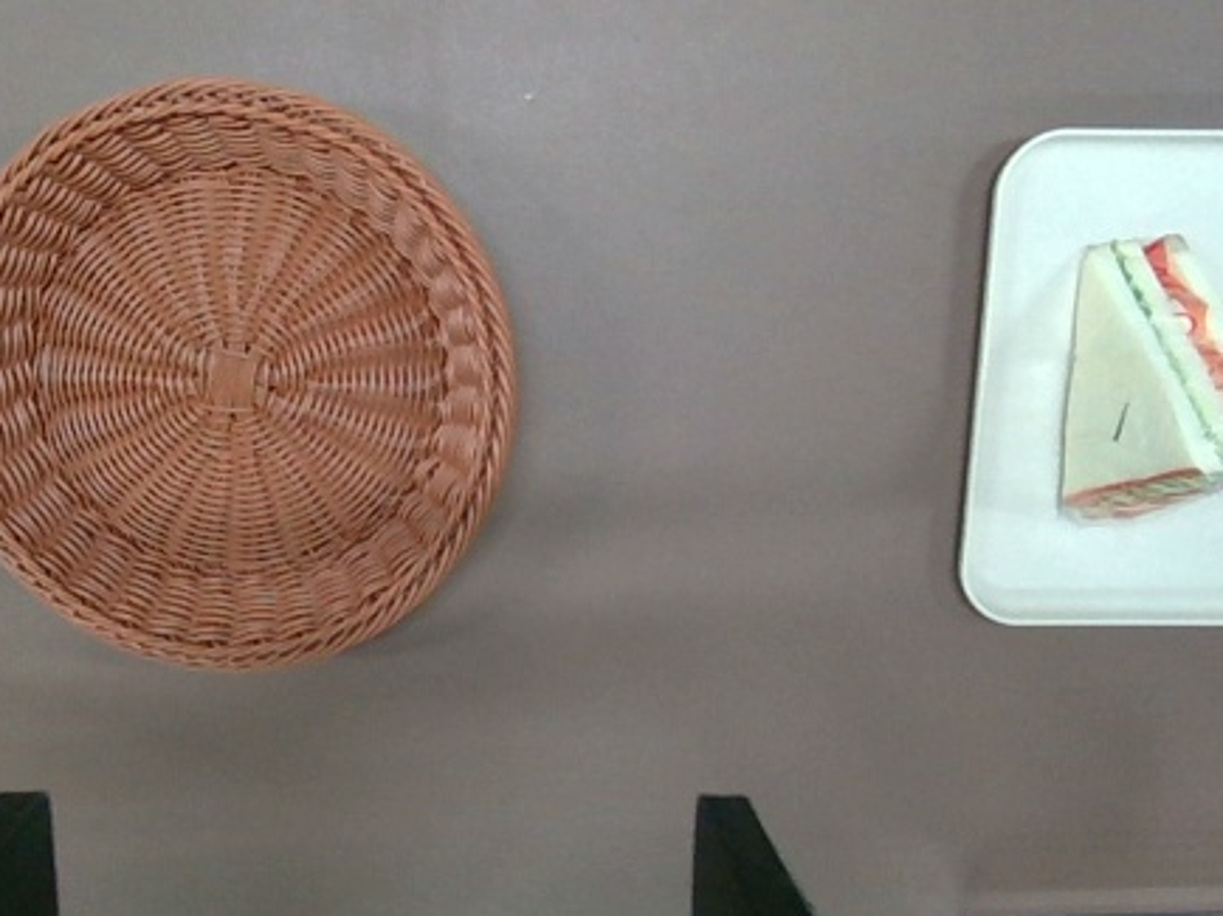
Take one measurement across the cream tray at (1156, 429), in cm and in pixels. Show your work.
Real size ≈ 26.8 cm
Edges: (1156, 131), (1156, 624)
Size in the image = 624 − 131 = 493 px
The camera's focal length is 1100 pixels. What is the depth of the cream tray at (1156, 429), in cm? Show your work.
Distance = focal length × real size ÷ size in the image = 1100 × 26.8 ÷ 493 = 59.8 cm
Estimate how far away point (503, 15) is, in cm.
55.7
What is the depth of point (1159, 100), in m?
0.56
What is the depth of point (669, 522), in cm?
60.5
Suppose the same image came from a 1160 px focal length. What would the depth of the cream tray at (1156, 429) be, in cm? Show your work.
Distance = focal length × real size ÷ size in the image = 1160 × 26.8 ÷ 493 = 63.1 cm
